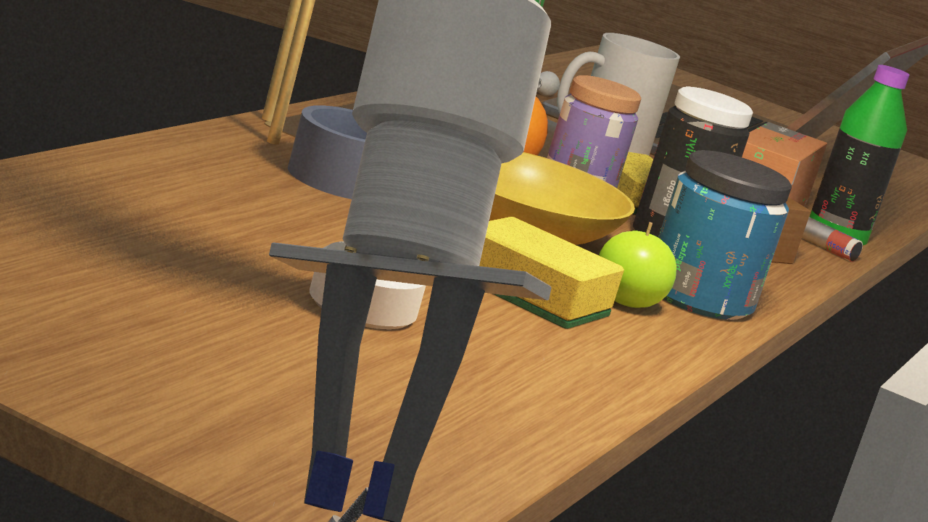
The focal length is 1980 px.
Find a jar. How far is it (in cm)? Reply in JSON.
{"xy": [723, 233], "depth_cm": 149.7}
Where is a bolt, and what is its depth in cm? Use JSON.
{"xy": [353, 510], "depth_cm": 77.9}
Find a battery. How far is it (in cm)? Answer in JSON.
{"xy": [832, 240], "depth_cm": 179.5}
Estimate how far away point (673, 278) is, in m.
1.481
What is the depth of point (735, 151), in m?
1.639
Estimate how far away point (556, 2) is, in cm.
482.5
